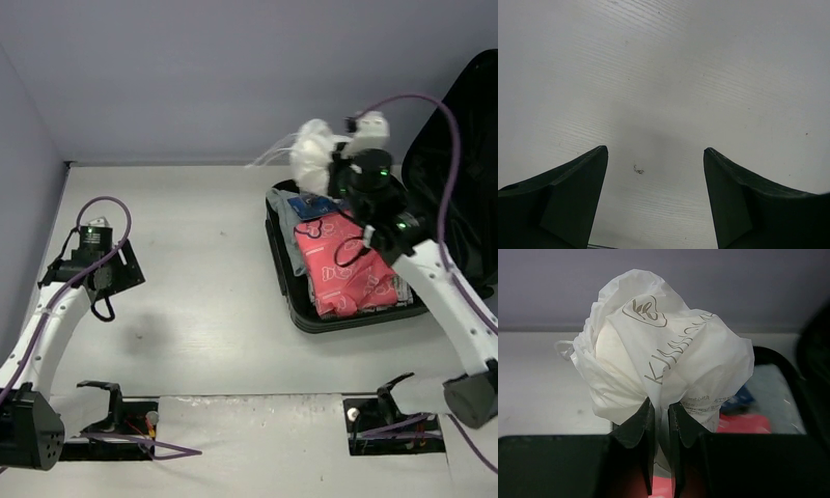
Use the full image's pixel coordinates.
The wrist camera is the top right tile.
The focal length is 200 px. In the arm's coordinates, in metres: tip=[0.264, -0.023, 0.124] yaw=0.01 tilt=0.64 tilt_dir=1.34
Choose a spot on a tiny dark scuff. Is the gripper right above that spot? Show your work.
Tiny dark scuff: pixel (638, 171)
Spot straight below the gripper: (642, 118)
Offset right in the image ≈ -0.008 m
Offset up in the image ≈ -0.073 m
Image right, in the arm's axes = (cos(yaw), sin(yaw)) = (cos(0.01), sin(0.01)) = (1.000, 0.010)
Image up, in the arm's axes = (-sin(yaw), cos(yaw)) = (-0.010, 1.000)
Move = offset right × image right + offset up × image up = -0.008 × (1.000, 0.010) + (-0.073) × (-0.010, 1.000) = (-0.007, -0.073) m
Goal = tip + move = (0.264, -0.023) + (-0.007, -0.073) = (0.257, -0.096) m
Length of the move = √((-0.007)² + (-0.073)²) = 0.073 m
Lined up (within 0.02 m)? 0.073 ≥ 0.02, so no
